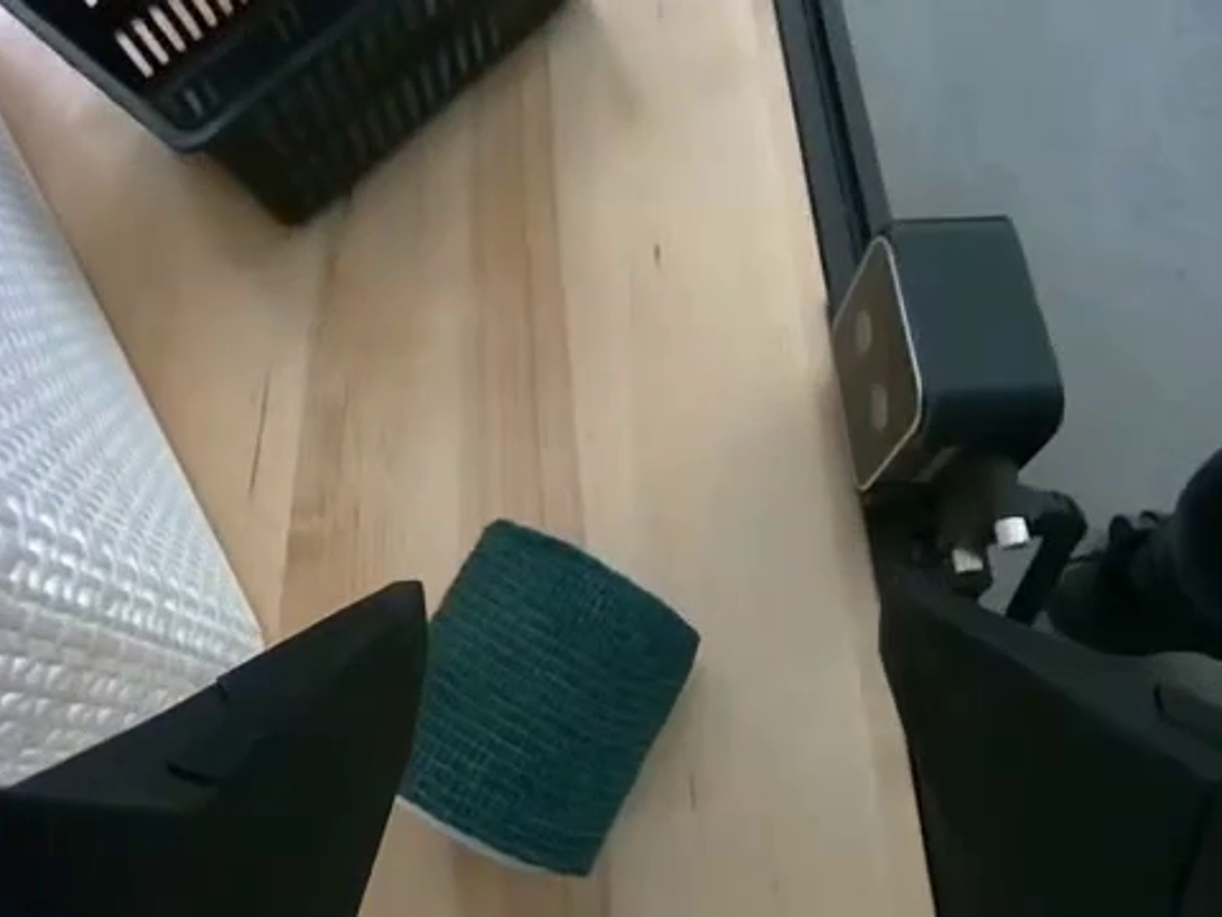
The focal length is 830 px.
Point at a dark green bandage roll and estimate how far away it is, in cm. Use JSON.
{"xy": [561, 650], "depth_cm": 15.5}
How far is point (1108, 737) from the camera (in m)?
0.066
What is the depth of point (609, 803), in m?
0.158
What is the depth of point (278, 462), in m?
0.218
